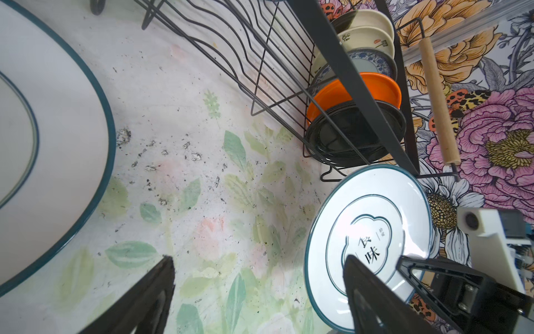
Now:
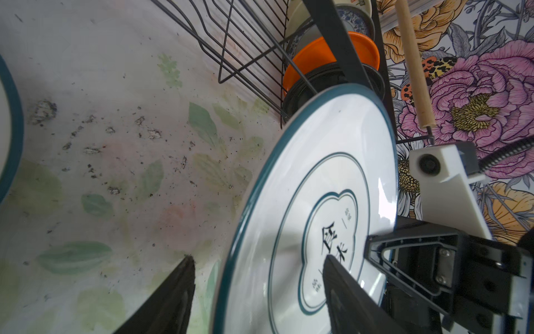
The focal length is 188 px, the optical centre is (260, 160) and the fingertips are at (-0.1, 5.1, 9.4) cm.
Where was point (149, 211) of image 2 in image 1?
[187, 222]
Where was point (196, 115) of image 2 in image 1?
[230, 141]
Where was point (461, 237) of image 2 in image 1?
[487, 281]
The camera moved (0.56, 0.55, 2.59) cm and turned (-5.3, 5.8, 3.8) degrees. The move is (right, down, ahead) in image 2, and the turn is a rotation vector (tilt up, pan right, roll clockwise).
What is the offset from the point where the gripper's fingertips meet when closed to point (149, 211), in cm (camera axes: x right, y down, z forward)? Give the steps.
Match in image 1: (187, 222)
Lens distortion: small
Corrected for the turn = (187, 222) rotated by (5.3, -5.8, -3.8) degrees = (170, 211)
Shift in x = 170 − 149 = 21 px
Pixels from centre = 170 − 260 = -90 px
Depth = (focal length × move right − pixels from centre × move ahead) ÷ shift = (188 × 0.56 − (-90) × 2.59) ÷ 21 = (105.28 − (-233.1)) ÷ 21 = 338.38 ÷ 21 = 16.1 cm
Right of the camera ≈ -9.5 cm
Down from the camera ≈ 4.1 cm
Offset = (right, down, depth) − fingertips = (-9.5, 4.1, 16.1) − (-0.1, 5.1, 9.4) = (-9.4, -1.0, 6.7) cm
Between the fingers? no
